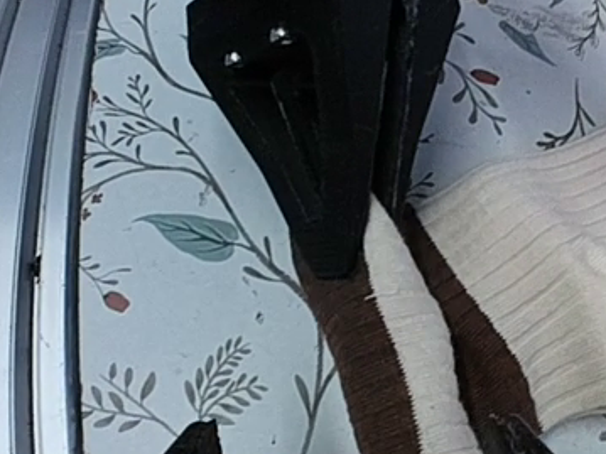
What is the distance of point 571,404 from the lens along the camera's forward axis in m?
0.137

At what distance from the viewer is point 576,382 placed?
137mm

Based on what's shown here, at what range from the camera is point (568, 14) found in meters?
0.230

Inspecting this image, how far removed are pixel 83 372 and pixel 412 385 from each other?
9.3 centimetres

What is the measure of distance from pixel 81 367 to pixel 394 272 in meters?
0.093

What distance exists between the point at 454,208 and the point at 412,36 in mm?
56

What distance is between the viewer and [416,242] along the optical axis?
0.168m

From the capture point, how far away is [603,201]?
0.586ft

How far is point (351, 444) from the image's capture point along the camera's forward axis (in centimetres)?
14.6

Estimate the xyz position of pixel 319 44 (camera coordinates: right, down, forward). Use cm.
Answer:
(0.4, -4.1, 12.5)

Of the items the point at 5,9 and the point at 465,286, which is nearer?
the point at 465,286

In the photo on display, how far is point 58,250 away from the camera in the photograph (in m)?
0.176

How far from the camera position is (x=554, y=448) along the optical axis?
142 millimetres

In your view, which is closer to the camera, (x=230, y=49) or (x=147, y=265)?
(x=230, y=49)

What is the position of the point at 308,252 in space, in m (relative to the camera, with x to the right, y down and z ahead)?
(0.001, 0.007, 0.154)

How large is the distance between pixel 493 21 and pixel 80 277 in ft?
0.631

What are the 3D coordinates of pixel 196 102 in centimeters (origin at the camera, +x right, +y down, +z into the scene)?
(-3.9, -4.5, 20.6)

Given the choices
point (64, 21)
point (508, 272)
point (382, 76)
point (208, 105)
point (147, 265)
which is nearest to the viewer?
point (382, 76)

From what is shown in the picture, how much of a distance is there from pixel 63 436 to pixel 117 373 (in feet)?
0.080

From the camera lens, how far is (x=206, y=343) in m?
0.161

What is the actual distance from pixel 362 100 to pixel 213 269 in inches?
2.83

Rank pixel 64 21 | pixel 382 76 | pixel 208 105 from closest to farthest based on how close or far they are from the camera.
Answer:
pixel 382 76, pixel 208 105, pixel 64 21

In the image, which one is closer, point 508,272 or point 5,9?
point 508,272
